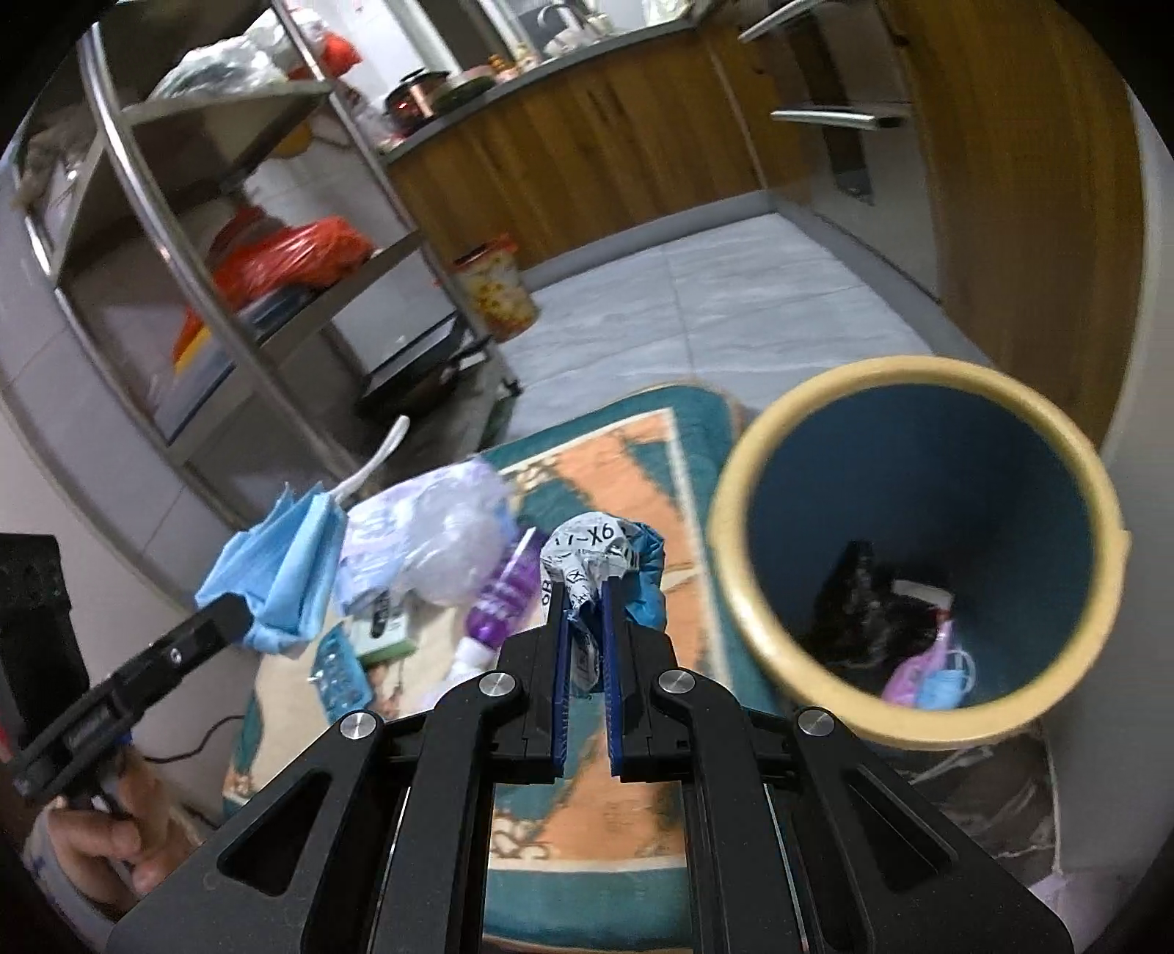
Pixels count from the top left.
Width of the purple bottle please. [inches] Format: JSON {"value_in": 1.3}
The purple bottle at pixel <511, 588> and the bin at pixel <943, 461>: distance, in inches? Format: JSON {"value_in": 13.3}
